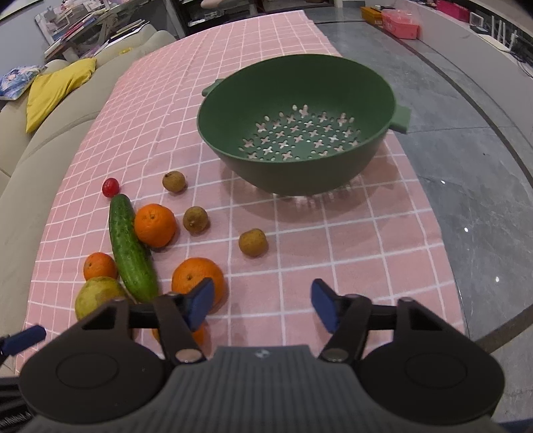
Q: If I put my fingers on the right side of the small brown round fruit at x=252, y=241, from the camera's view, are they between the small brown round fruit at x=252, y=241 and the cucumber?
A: No
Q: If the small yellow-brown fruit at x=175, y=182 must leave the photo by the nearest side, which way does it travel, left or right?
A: Left
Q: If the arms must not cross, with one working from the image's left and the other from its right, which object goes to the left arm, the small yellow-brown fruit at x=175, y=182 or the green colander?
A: The small yellow-brown fruit
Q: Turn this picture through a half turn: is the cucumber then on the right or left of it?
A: Right
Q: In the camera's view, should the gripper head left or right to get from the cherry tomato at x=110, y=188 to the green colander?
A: Right
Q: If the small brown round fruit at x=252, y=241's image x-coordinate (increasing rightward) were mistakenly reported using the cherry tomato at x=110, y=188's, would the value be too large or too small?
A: Too small
